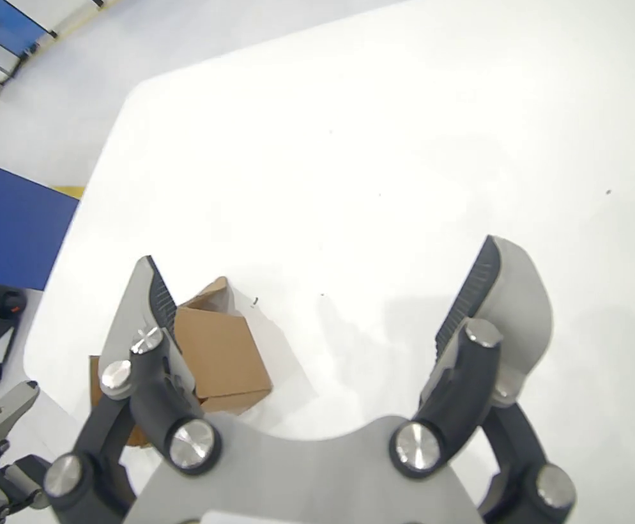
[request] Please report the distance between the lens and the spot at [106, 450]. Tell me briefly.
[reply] The range from the camera to the spot at [106, 450] is 0.072m.
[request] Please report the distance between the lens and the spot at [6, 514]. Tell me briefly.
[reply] The range from the camera to the spot at [6, 514] is 0.230m.
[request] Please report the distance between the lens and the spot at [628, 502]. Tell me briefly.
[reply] The range from the camera to the spot at [628, 502] is 0.176m.
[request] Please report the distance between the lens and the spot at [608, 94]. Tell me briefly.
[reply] The range from the camera to the spot at [608, 94] is 0.233m.
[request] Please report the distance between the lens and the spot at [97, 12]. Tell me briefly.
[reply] The range from the camera to the spot at [97, 12] is 3.323m.
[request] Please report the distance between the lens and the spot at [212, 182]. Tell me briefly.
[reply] The range from the camera to the spot at [212, 182] is 0.405m.
